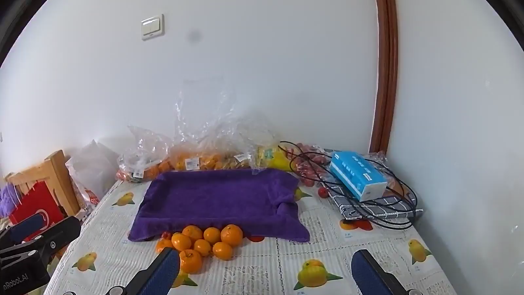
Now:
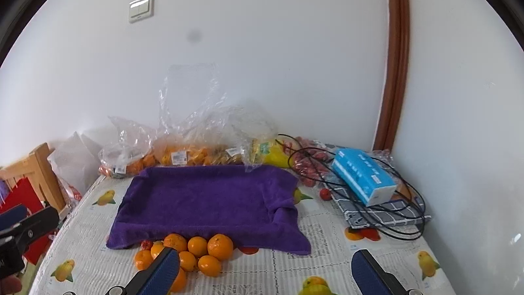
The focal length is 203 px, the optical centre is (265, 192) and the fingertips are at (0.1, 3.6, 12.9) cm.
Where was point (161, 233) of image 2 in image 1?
[180, 225]
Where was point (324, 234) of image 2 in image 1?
[322, 225]
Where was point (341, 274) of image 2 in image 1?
[336, 257]
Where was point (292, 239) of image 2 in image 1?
[294, 228]
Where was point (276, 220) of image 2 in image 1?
[279, 212]
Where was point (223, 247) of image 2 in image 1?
[234, 235]
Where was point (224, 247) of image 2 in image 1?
[235, 235]
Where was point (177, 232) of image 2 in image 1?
[194, 223]
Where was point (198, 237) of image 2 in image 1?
[212, 227]
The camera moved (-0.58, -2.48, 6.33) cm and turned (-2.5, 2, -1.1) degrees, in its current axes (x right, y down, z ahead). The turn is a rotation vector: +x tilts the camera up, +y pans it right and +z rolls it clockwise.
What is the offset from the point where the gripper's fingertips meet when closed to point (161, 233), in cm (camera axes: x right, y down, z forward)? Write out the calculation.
Match in image 1: (180, 225)
Lens distortion: too large to triangulate
Depth ≈ 31.8 cm
Right of the camera ≈ -18.2 cm
Down from the camera ≈ 7.3 cm
Offset = (right, down, depth) - fingertips = (-18.2, 7.3, 31.8) - (0.1, 3.6, 12.9) = (-18.3, 3.7, 18.9) cm
Between the fingers? no
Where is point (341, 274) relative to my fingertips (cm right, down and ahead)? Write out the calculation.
Match in image 1: (336, 257)
Lens distortion: too large to triangulate
Depth ≈ 29.4 cm
Right of the camera ≈ 12.4 cm
Down from the camera ≈ 13.3 cm
Offset = (right, down, depth) - fingertips = (12.4, 13.3, 29.4) - (0.1, 3.6, 12.9) = (12.3, 9.7, 16.5) cm
Between the fingers? no
